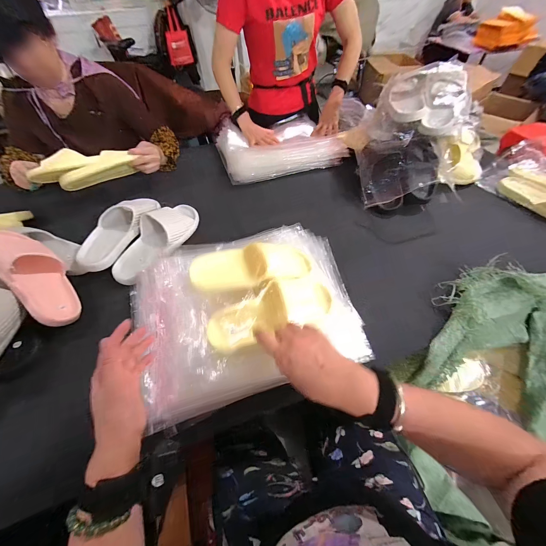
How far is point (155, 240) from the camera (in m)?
0.594
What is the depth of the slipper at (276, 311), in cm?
45.0
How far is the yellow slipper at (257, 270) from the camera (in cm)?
50.8
